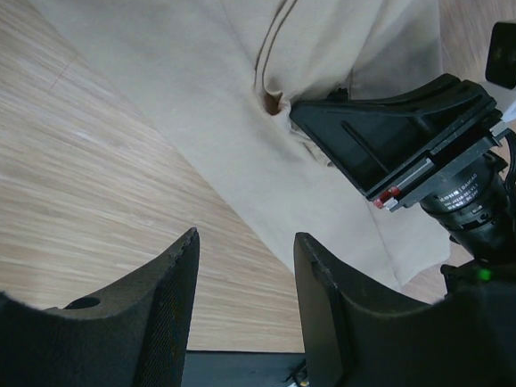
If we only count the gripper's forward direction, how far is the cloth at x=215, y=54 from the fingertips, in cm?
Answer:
That'd be 12.0 cm.
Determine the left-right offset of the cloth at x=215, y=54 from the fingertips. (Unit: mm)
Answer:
My estimate is 21 mm left.
